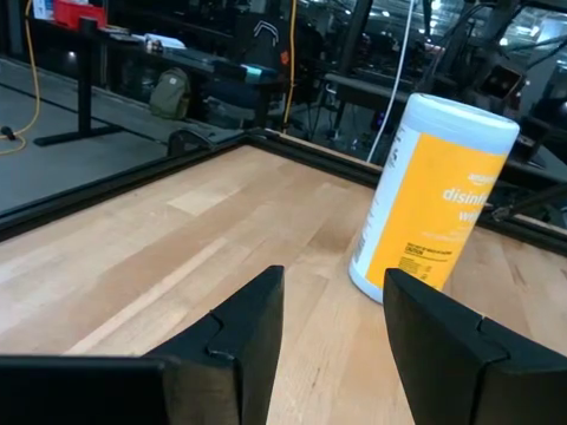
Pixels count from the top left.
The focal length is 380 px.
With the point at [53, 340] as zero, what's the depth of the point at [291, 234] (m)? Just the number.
0.226
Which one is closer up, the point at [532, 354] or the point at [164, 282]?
point at [532, 354]
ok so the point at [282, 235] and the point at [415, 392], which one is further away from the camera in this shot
point at [282, 235]
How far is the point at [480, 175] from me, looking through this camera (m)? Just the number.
0.338
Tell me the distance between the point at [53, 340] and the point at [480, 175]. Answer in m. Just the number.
0.372
